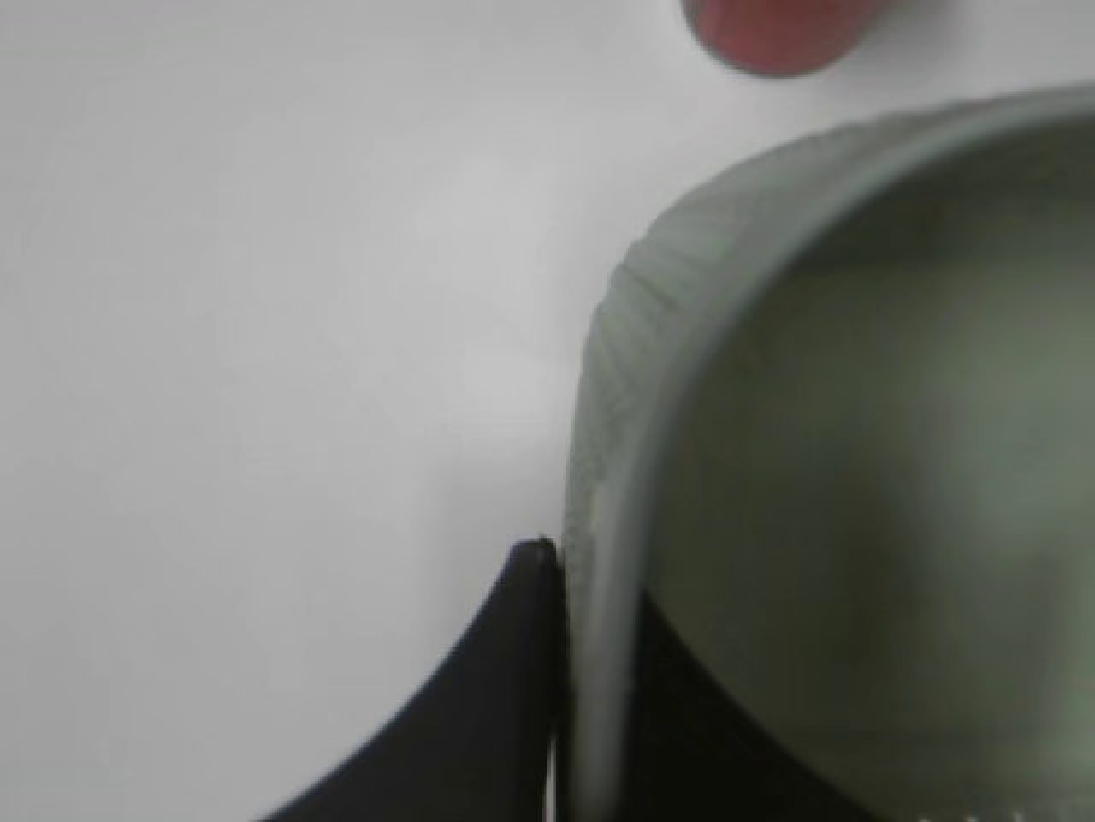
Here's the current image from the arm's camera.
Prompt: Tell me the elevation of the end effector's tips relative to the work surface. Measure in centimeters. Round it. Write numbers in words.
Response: Twelve centimetres

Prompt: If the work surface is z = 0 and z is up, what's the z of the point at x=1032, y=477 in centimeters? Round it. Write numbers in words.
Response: Six centimetres

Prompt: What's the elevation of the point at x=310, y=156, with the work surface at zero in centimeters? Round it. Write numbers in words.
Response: Zero centimetres

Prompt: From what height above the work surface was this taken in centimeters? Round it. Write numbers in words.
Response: Twenty-four centimetres

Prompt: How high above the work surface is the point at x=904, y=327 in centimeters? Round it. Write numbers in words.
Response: Six centimetres

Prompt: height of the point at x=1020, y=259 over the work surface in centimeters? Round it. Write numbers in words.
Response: Six centimetres

